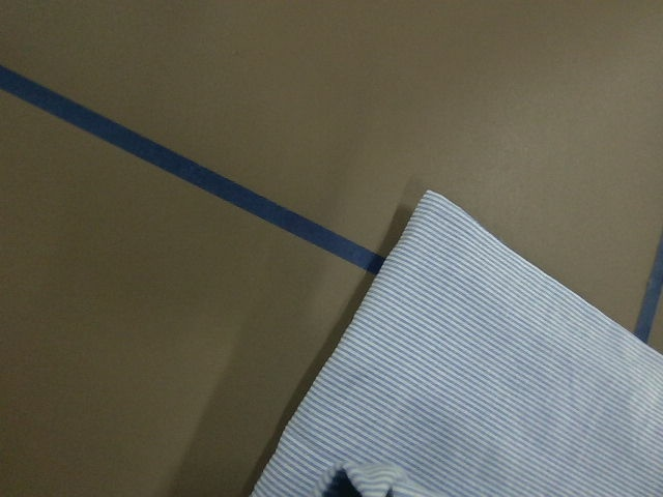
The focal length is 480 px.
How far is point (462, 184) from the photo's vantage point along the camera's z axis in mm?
258

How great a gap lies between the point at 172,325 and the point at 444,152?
0.537 feet

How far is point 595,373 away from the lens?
246mm

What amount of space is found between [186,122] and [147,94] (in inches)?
0.89

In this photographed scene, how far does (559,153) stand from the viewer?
27.2cm

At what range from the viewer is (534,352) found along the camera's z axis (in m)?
0.240

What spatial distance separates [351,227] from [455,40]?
0.124 m

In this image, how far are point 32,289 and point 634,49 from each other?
0.356m

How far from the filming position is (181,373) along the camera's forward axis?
21.8cm

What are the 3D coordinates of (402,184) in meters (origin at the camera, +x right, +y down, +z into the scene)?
(0.037, -0.035, 0.251)

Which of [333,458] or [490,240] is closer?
[333,458]

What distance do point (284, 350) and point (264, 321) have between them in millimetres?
17

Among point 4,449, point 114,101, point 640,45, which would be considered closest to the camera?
point 4,449

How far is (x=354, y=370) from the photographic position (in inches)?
8.78

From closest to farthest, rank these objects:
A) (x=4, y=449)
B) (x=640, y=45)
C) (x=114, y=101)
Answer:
(x=4, y=449) < (x=114, y=101) < (x=640, y=45)

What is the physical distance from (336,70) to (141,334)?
16.3cm

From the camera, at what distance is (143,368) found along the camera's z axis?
215 millimetres

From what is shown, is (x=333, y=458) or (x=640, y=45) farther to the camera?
(x=640, y=45)

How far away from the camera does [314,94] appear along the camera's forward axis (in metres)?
0.248

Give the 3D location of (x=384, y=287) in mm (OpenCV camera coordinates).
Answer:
(25, 17, 232)

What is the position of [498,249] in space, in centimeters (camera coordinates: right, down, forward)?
(8.5, -0.1, 24.5)

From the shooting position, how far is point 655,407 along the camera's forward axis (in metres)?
0.251
